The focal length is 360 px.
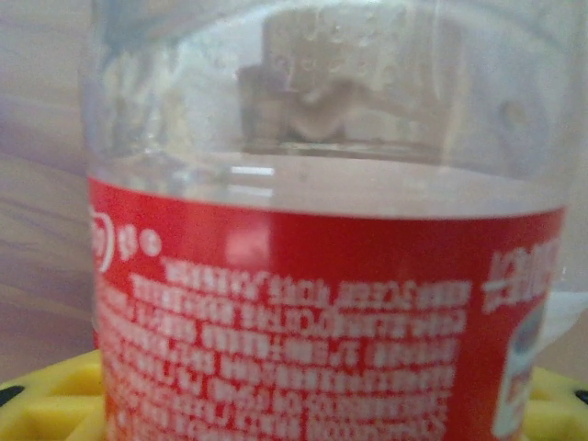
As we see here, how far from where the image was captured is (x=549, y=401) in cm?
6.0

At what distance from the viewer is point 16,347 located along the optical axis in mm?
167

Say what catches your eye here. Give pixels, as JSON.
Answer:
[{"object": "red-labelled clear bottle", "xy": [313, 303]}]

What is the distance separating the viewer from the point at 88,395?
6.4 cm

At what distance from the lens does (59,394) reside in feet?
0.203

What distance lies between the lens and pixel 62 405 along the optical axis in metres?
0.058
